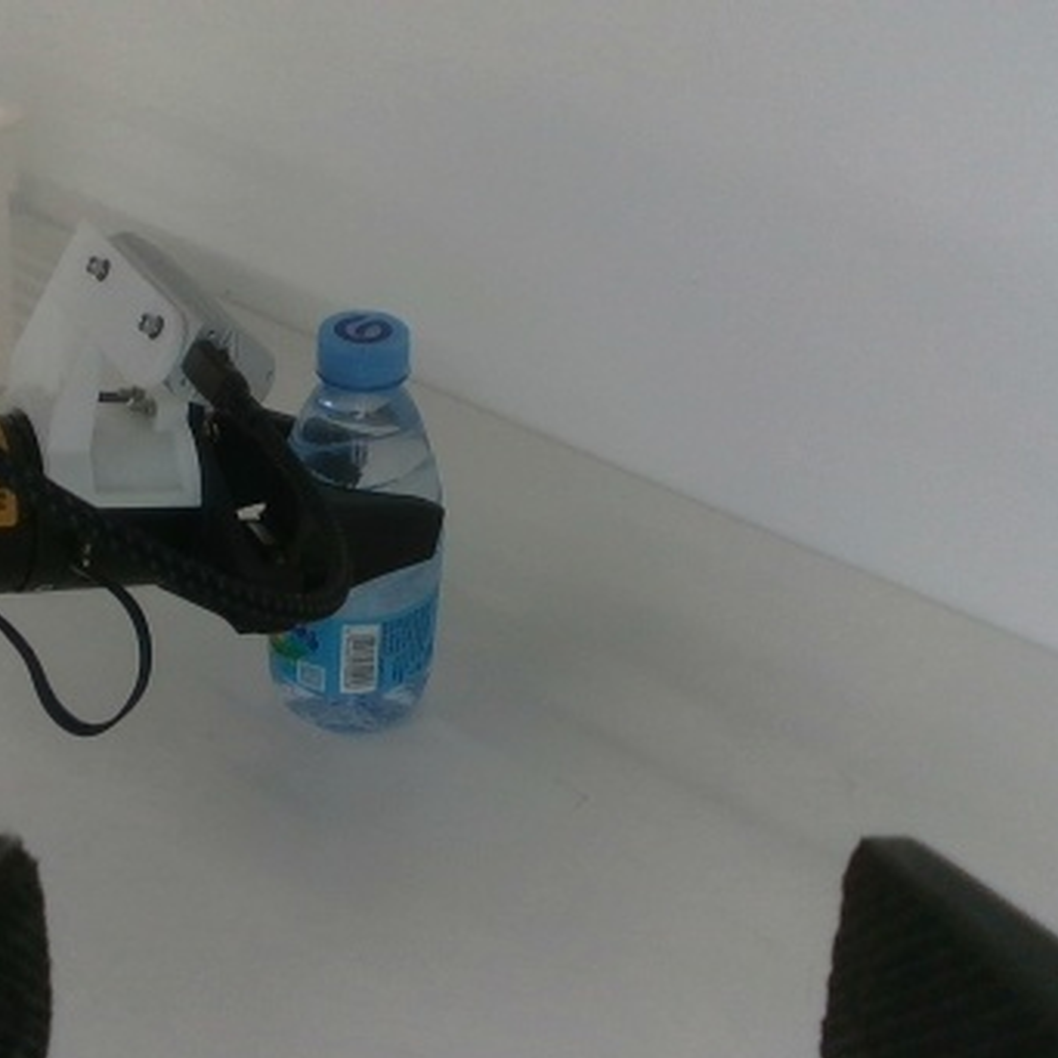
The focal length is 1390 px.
With x increasing rightward, is the step dx from the bottle located at [351, 660] to the image centre positive?
Yes.
Assuming grippers parked at each side edge of the image and the closer one picks things up, will the right gripper pick up the bottle located at [351, 660]?
No.
